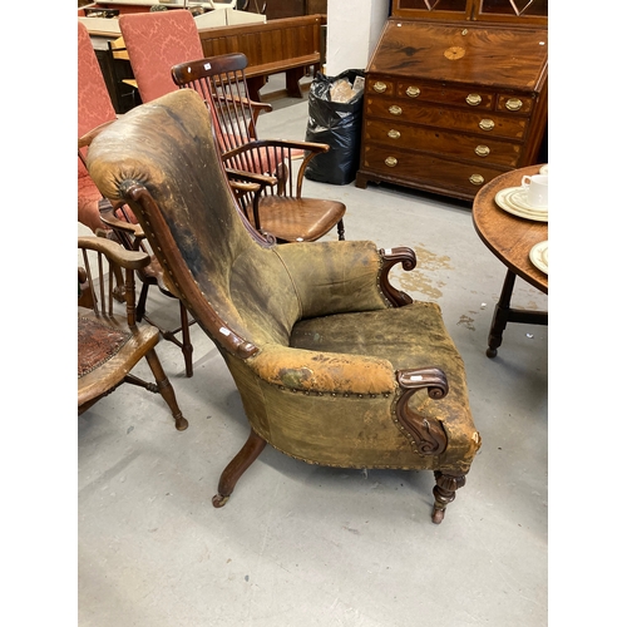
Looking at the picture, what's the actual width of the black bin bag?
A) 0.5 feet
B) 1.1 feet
B) 1.1 feet
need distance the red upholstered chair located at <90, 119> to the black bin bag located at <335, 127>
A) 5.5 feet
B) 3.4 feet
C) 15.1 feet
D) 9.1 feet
A) 5.5 feet
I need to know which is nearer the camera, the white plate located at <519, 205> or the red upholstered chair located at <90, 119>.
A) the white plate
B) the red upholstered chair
A) the white plate
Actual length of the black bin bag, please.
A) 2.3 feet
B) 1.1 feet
A) 2.3 feet
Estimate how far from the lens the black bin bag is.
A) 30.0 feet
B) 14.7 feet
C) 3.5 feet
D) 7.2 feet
B) 14.7 feet
